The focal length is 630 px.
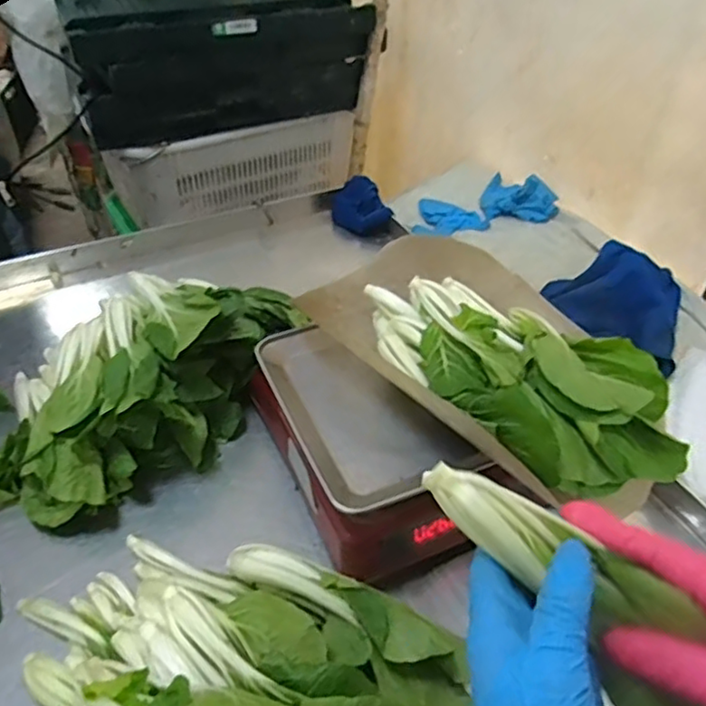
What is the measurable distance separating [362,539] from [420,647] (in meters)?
0.102

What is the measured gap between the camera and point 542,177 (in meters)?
1.097

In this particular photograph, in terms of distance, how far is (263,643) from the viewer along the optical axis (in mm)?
484

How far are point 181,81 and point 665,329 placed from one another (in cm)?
99.0

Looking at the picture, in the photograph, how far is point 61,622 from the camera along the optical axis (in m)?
0.553

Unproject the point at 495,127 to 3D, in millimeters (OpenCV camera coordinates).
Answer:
(269, -426, 1199)

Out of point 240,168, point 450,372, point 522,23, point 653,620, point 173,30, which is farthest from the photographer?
point 240,168

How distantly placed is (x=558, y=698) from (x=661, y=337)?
0.654 metres

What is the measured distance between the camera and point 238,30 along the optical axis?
1.196 metres

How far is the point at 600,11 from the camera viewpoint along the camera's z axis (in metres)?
0.929

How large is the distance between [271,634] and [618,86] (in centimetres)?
87.5

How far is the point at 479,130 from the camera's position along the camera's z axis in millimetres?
1240

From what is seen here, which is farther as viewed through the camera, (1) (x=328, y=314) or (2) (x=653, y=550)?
(1) (x=328, y=314)

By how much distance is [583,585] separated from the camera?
0.894ft

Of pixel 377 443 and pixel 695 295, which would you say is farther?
pixel 695 295

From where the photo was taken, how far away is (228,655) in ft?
1.535

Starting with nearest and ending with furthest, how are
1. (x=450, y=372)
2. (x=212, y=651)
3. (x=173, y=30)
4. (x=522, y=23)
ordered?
(x=212, y=651)
(x=450, y=372)
(x=522, y=23)
(x=173, y=30)

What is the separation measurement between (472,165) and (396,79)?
13.22 inches

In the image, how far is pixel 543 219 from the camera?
3.507 feet

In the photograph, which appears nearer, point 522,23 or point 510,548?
point 510,548

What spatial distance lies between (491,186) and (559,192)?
0.501 feet

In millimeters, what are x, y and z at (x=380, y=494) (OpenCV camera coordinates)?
(24, 124, 555)

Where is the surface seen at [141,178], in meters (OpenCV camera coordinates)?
(-0.437, -0.360, 1.308)
